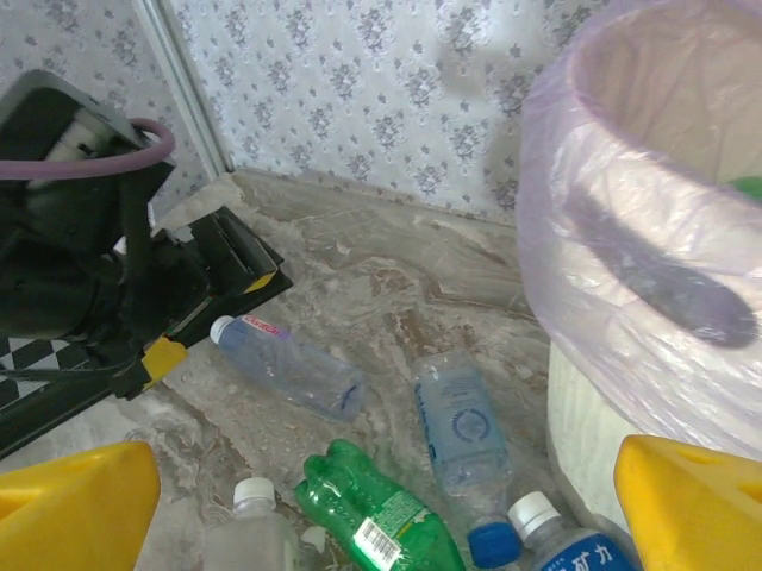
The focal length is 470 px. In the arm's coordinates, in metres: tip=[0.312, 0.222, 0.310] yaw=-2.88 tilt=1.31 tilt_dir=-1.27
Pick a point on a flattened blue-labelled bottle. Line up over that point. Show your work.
Flattened blue-labelled bottle: pixel (458, 421)
Spot straight below the gripper: below the picture
Offset right in the picture ≈ 0.023 m
Offset up in the picture ≈ 0.153 m
Picture right, in the arm's axes = (cos(yaw), sin(yaw)) = (cos(-2.88), sin(-2.88)) = (-0.966, -0.259)
Picture up, in the arm's axes = (-sin(yaw), cos(yaw)) = (0.259, -0.966)
Move = offset right × picture right + offset up × picture up = 0.023 × (-0.966, -0.259) + 0.153 × (0.259, -0.966) = (0.017, -0.154) m
New position = tip + move = (0.312, 0.222) + (0.017, -0.154) = (0.329, 0.068) m
Distance to move = √(0.017² + (-0.154)²) = 0.155 m
Lined up already (within 0.02 m)? 0.155 ≥ 0.02, so no
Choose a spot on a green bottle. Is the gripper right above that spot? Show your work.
Green bottle: pixel (375, 513)
Spot straight below the gripper: below the picture
Offset right in the picture ≈ -0.040 m
Offset up in the picture ≈ 0.088 m
Picture right, in the arm's axes = (cos(yaw), sin(yaw)) = (cos(-2.88), sin(-2.88)) = (-0.966, -0.259)
Picture up, in the arm's axes = (-sin(yaw), cos(yaw)) = (0.259, -0.966)
Move = offset right × picture right + offset up × picture up = -0.040 × (-0.966, -0.259) + 0.088 × (0.259, -0.966) = (0.061, -0.075) m
New position = tip + move = (0.312, 0.222) + (0.061, -0.075) = (0.373, 0.147) m
Distance to move = √(0.061² + (-0.075)²) = 0.097 m
Lined up (within 0.02 m)? 0.097 ≥ 0.02, so no
